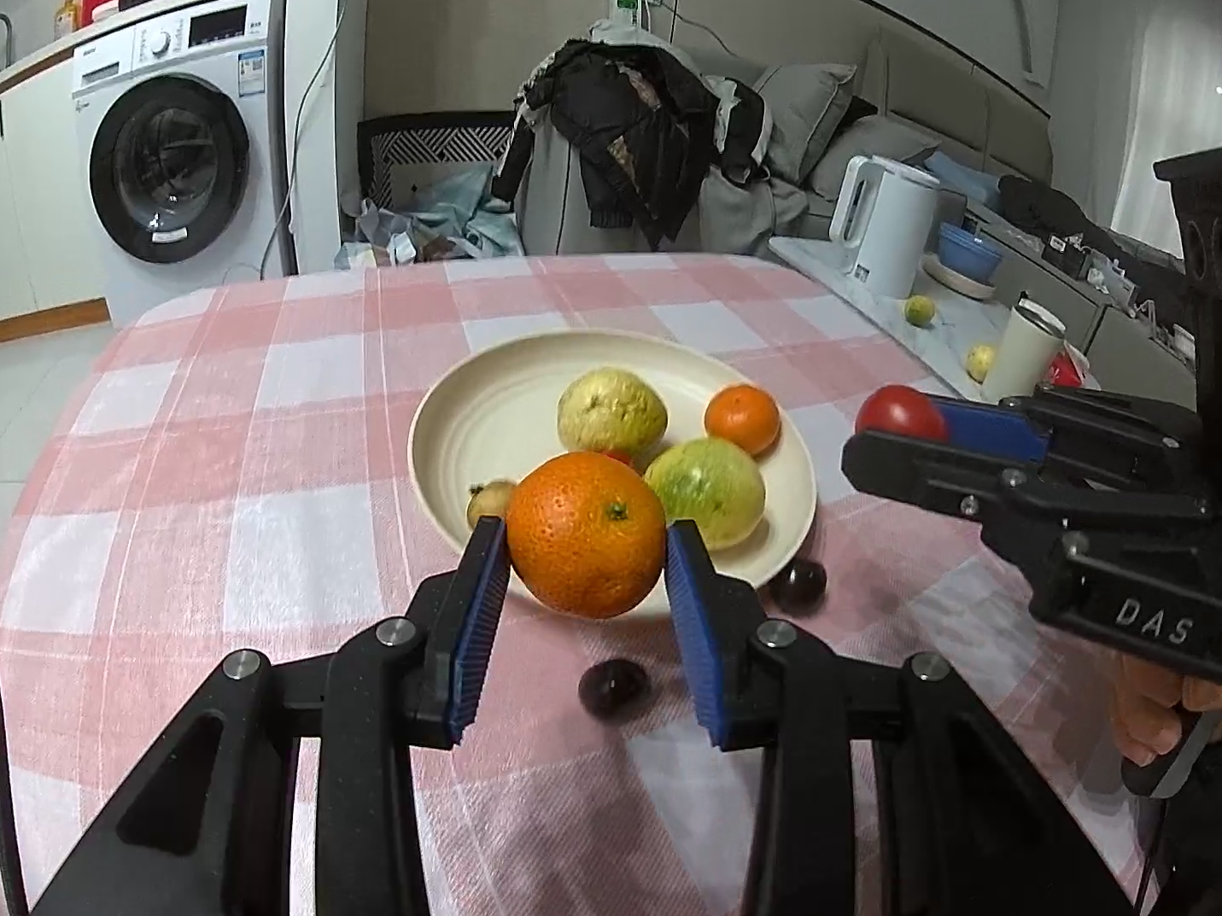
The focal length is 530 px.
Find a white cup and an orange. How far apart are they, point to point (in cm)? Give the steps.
White cup: at (1034, 336), depth ≈ 45.9 cm
Orange: at (583, 522), depth ≈ 11.5 cm
Gap across the image ≈ 54.7 cm
Depth gap = 45.9 - 11.5 = 34.4 cm
Distance = √(gap across the image² + depth gap²) = √(54.7² + 34.4²) = 64.6 cm
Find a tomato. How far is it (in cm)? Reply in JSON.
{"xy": [901, 410], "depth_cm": 14.2}
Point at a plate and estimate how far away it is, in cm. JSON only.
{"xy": [483, 425], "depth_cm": 28.1}
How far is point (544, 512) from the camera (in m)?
0.117
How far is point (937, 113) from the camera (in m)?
1.862
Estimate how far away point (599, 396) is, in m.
0.245
